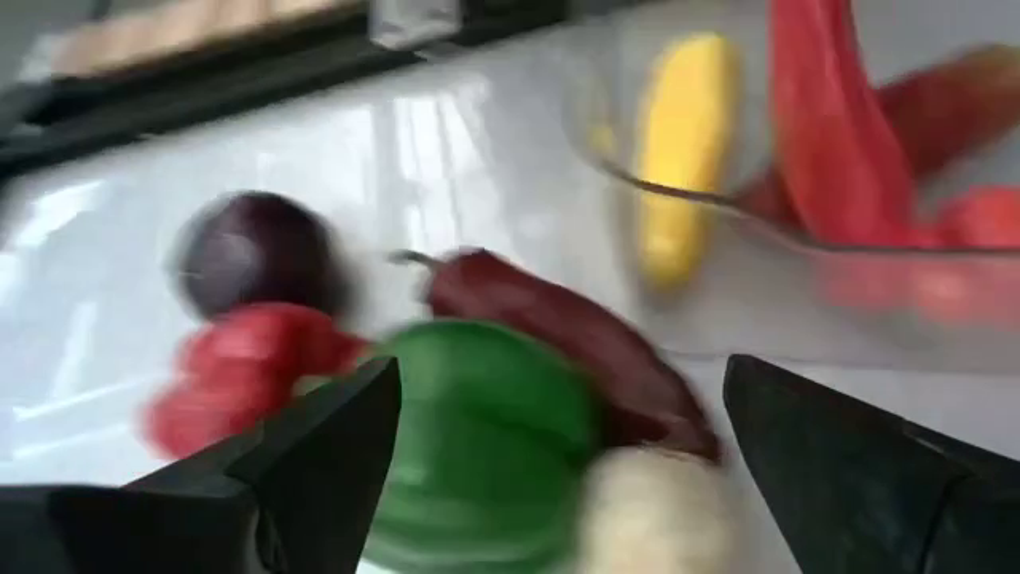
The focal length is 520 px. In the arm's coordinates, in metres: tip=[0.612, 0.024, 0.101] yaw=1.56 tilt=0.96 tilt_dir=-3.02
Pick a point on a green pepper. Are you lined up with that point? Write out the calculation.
Green pepper: pixel (498, 436)
Where the gripper would land, going straight down: (579, 439)
Error right in the image ≈ -0.020 m
Error up in the image ≈ -0.002 m
Image right, in the arm's axes = (cos(yaw), sin(yaw)) = (cos(1.56), sin(1.56)) = (0.011, 1.000)
Image up, in the arm's axes = (-sin(yaw), cos(yaw)) = (-1.000, 0.011)
Move = error right · image right + error up · image up = -0.020 · (0.011, 1.000) + (-0.002) · (-1.000, 0.011) = (0.002, -0.020) m
New position = tip + move = (0.612, 0.024) + (0.002, -0.020) = (0.614, 0.004) m
Length of the move = √(0.002² + (-0.020)²) = 0.02010 m
Lined up (within 0.02 m)? 0.02010 ≥ 0.02, so no
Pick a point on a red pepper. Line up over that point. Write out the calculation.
Red pepper: pixel (848, 177)
Where the gripper would land, going straight down: (579, 439)
Error right in the image ≈ 0.098 m
Error up in the image ≈ 0.085 m
Image right, in the arm's axes = (cos(yaw), sin(yaw)) = (cos(1.56), sin(1.56)) = (0.011, 1.000)
Image up, in the arm's axes = (-sin(yaw), cos(yaw)) = (-1.000, 0.011)
Move = error right · image right + error up · image up = 0.098 · (0.011, 1.000) + 0.085 · (-1.000, 0.011) = (-0.084, 0.099) m
New position = tip + move = (0.612, 0.024) + (-0.084, 0.099) = (0.528, 0.123) m
Length of the move = √((-0.084)² + 0.099²) = 0.130 m
Already lined up (within 0.02 m)? 0.130 ≥ 0.02, so no
